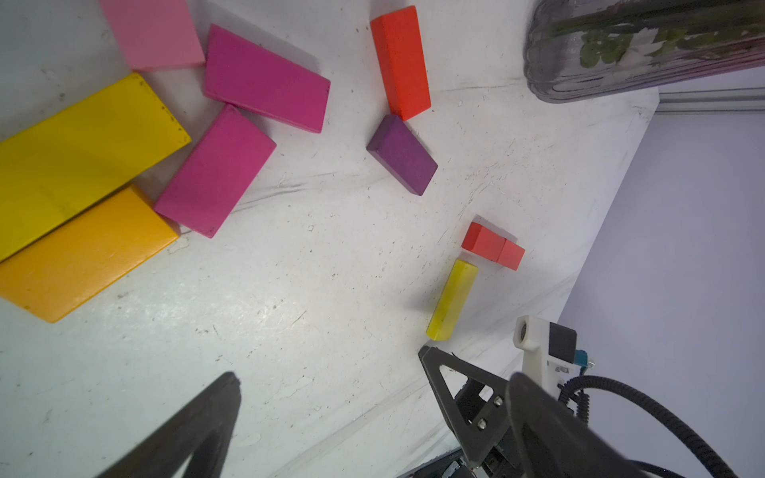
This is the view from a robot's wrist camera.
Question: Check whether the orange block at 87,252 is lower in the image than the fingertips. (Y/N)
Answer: N.

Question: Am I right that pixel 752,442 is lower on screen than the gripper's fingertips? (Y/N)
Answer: Y.

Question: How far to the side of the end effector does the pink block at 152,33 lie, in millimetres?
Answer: Left 91 mm.

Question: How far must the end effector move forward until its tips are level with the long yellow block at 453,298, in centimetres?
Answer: 17.3 cm.

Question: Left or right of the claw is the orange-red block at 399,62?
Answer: Right.

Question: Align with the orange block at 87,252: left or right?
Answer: Left.

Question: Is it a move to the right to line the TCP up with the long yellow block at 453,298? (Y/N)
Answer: Y.

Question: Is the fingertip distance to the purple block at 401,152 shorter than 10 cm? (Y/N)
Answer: N.

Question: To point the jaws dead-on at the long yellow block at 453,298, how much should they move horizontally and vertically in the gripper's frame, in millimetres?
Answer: Right 85 mm, then down 104 mm.

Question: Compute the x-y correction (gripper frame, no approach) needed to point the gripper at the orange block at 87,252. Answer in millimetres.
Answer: Left 126 mm, then up 29 mm.

